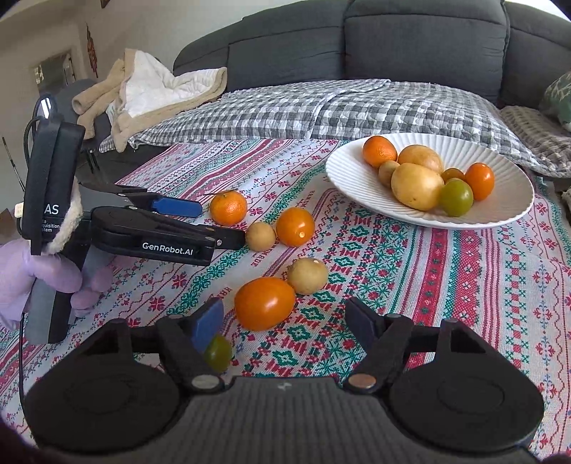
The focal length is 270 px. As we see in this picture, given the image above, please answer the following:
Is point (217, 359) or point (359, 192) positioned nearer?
point (217, 359)

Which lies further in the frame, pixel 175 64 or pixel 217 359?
pixel 175 64

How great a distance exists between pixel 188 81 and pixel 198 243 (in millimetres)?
1347

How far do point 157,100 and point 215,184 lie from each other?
1023 mm

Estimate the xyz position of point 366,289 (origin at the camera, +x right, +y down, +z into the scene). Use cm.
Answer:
(5.7, 3.2, 17.5)

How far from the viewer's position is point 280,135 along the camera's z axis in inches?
17.84

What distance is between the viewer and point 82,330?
0.171 metres

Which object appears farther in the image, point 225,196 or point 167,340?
point 225,196

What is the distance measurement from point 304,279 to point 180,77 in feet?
4.943

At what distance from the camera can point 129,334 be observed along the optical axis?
0.241 feet

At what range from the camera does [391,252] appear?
0.193 metres

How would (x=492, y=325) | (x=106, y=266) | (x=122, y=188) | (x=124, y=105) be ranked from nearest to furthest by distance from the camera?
1. (x=492, y=325)
2. (x=106, y=266)
3. (x=122, y=188)
4. (x=124, y=105)

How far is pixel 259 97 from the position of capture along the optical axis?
555 mm

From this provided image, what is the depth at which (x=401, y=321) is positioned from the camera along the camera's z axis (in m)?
0.088

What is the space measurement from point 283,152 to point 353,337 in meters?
0.325

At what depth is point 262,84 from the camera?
3.181 feet

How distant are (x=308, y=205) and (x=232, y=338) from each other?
15.4cm

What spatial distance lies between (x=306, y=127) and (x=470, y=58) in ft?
2.046

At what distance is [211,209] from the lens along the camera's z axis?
26.0 centimetres

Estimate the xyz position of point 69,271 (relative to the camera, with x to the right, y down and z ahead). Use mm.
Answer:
(-153, 21, 144)

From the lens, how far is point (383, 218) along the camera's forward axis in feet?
0.717

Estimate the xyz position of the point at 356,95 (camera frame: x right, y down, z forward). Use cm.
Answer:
(14.5, -29.2, 45.6)

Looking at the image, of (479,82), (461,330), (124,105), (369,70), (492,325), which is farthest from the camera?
(124,105)
